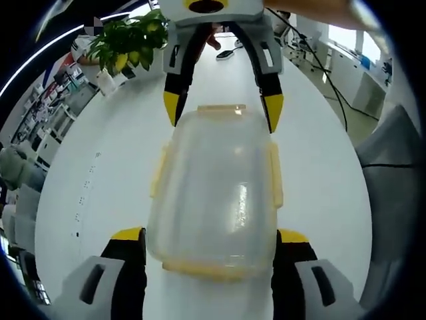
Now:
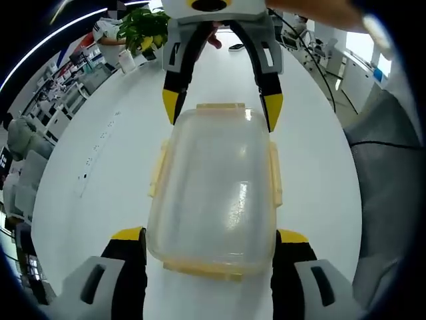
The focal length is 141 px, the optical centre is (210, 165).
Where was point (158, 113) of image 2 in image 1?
[142, 159]
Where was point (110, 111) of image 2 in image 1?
[91, 150]
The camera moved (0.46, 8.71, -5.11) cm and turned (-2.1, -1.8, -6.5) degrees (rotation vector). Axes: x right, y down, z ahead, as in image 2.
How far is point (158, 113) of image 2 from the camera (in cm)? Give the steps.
In image 1: (142, 159)
Lens distortion: too large to triangulate
Depth by eye: about 29.2 cm
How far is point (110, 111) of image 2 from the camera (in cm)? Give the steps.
In image 1: (91, 150)
Lens distortion: too large to triangulate
Depth by eye: about 36.2 cm
